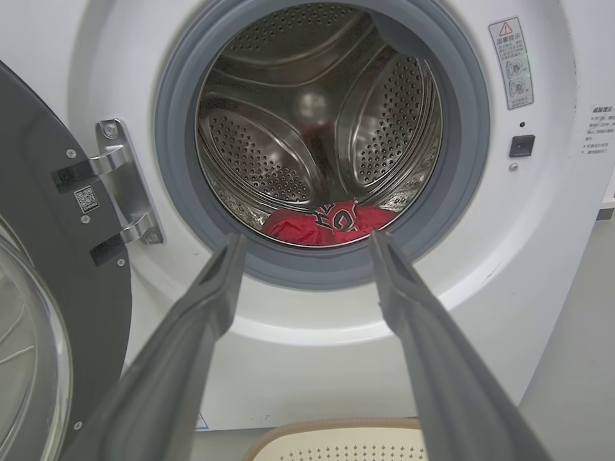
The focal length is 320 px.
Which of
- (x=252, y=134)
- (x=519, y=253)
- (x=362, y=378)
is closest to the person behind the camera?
(x=519, y=253)

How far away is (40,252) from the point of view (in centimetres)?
25.0

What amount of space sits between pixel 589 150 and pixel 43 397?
1.701 feet

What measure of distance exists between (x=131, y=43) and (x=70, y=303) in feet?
0.770

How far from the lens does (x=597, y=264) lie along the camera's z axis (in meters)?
0.841

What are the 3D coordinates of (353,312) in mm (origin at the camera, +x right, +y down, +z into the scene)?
(63, 113, 437)

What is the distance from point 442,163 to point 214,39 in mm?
273

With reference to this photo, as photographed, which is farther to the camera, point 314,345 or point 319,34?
point 319,34

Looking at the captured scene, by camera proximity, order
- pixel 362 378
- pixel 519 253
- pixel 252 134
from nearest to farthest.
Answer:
pixel 519 253 → pixel 362 378 → pixel 252 134

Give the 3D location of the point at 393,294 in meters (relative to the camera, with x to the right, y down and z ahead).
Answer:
(0.023, 0.017, 0.084)

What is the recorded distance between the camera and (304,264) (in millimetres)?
423

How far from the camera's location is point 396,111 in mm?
677

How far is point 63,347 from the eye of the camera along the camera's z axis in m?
0.195

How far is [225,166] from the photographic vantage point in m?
0.738

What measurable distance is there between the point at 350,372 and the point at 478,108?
0.388m

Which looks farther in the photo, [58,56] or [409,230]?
[409,230]

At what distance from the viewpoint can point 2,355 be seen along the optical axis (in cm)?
24.6

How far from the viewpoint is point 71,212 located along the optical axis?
0.884 feet

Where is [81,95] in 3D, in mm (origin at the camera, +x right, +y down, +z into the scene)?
(-209, -125, 288)

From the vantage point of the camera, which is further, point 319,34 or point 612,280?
point 612,280

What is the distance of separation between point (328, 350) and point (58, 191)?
36.1 centimetres

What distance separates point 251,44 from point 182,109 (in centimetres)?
36.9

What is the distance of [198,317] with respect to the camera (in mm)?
78
